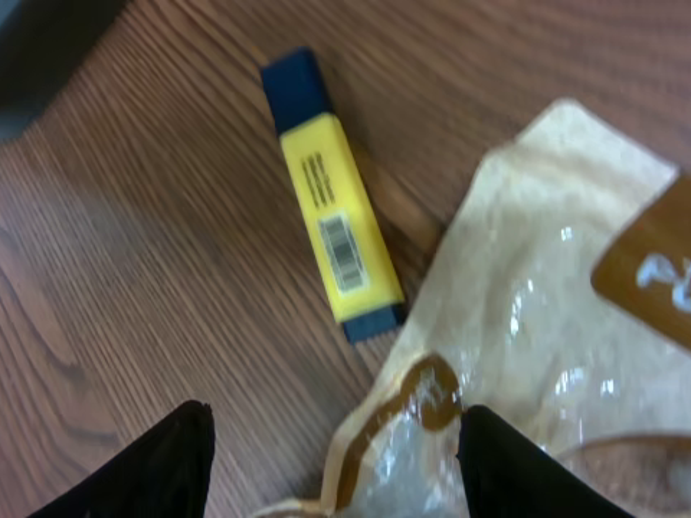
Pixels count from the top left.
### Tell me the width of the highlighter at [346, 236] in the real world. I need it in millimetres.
24 millimetres

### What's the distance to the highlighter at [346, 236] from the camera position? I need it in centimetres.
16.5 centimetres

